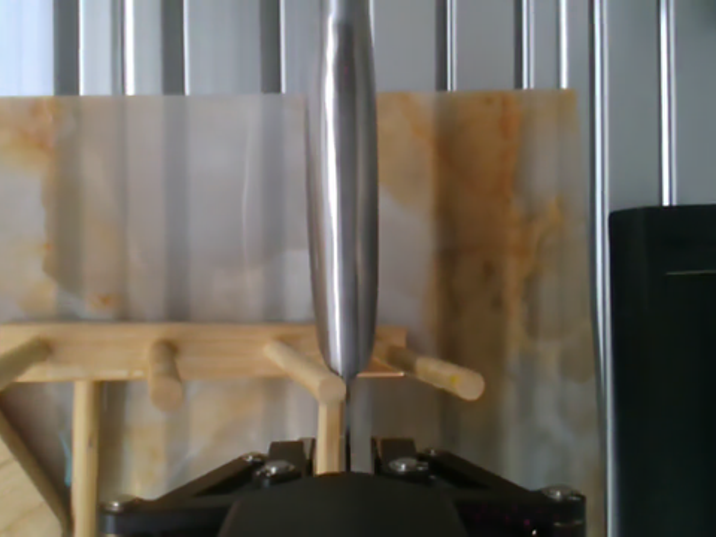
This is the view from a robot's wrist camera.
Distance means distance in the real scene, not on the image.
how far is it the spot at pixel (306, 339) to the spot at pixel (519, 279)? Around 11.1 centimetres
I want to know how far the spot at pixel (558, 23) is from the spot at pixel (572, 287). Around 12.8 centimetres
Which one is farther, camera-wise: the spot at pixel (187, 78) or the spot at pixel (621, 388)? The spot at pixel (621, 388)
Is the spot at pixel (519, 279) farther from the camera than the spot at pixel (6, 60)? Yes
